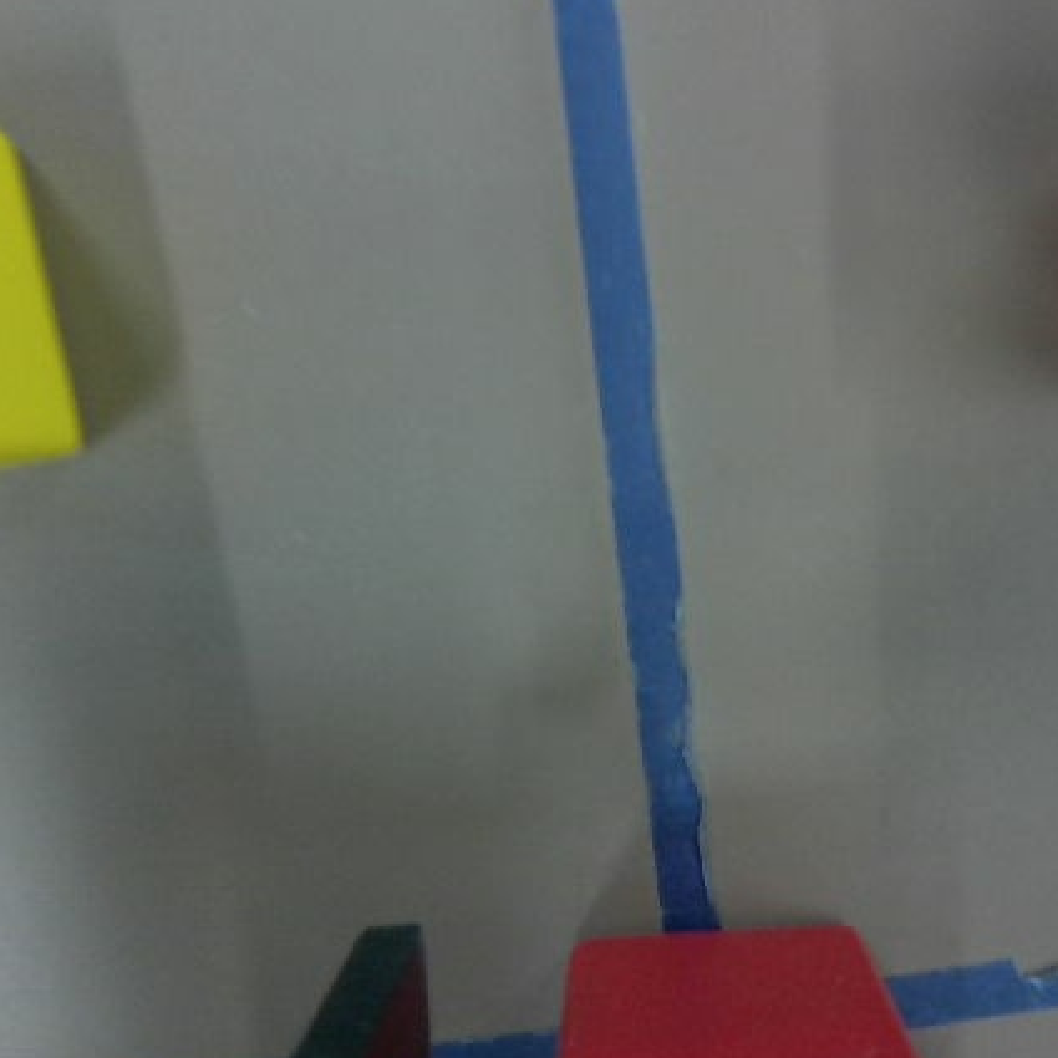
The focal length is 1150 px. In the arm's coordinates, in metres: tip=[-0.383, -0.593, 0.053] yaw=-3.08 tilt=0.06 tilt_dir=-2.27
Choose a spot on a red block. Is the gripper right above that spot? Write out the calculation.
Red block: at (725, 1026)
Where the gripper would land: (736, 831)
Gap right in the image ≈ -0.005 m
Gap up in the image ≈ -0.020 m
Image right, in the arm's axes = (cos(yaw), sin(yaw)) = (cos(-3.08), sin(-3.08)) = (-0.998, -0.062)
Image up, in the arm's axes = (-sin(yaw), cos(yaw)) = (0.062, -0.998)
Move = gap right · image right + gap up · image up = -0.005 · (-0.998, -0.062) + (-0.020) · (0.062, -0.998) = (0.004, 0.020) m
New position = tip + move = (-0.383, -0.593) + (0.004, 0.020) = (-0.379, -0.573) m
Length of the move = √(0.004² + 0.020²) = 0.02040 m
Lined up (within 0.02 m)? 0.02040 ≥ 0.02, so no
